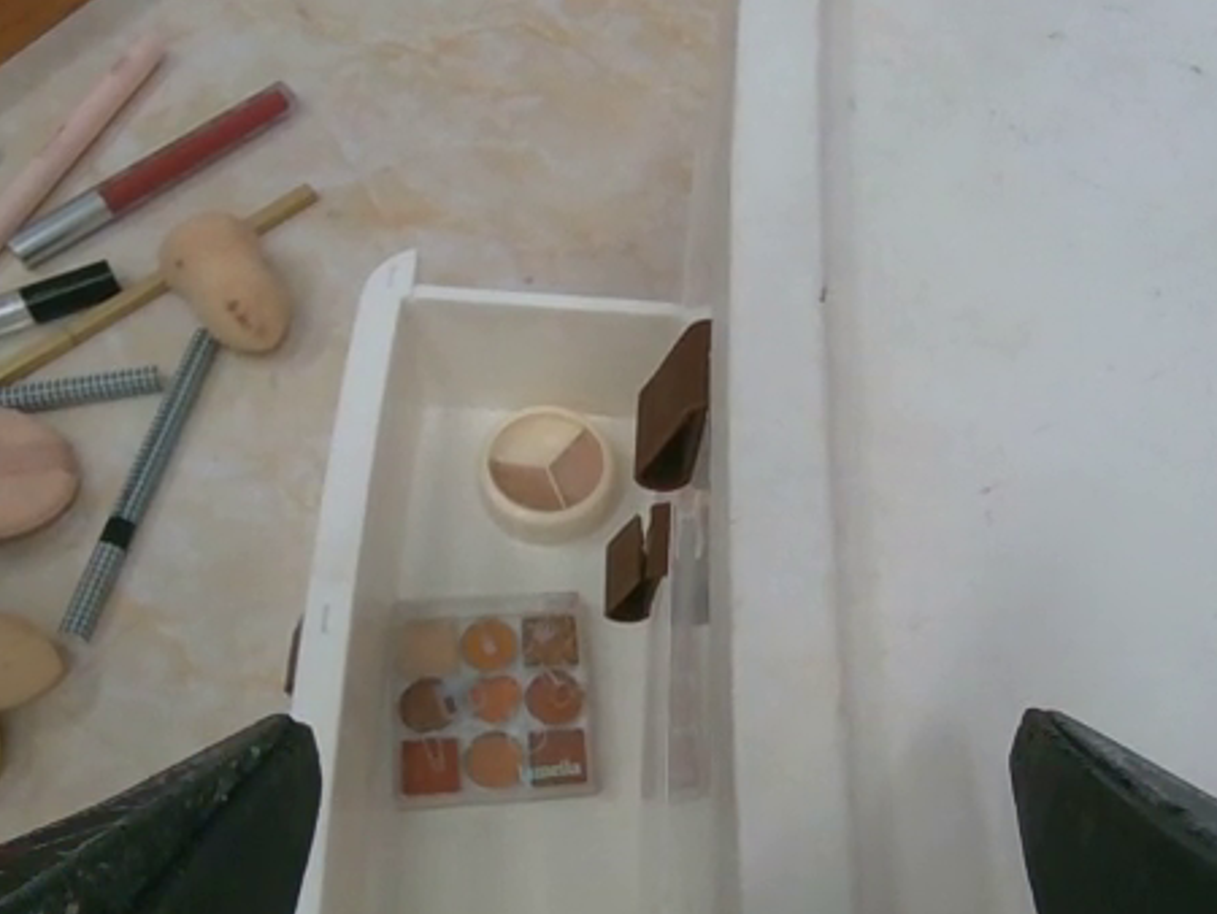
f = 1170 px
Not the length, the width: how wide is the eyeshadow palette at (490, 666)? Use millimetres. 66 mm
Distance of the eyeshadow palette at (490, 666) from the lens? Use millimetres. 400 mm
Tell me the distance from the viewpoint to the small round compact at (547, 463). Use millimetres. 427 mm
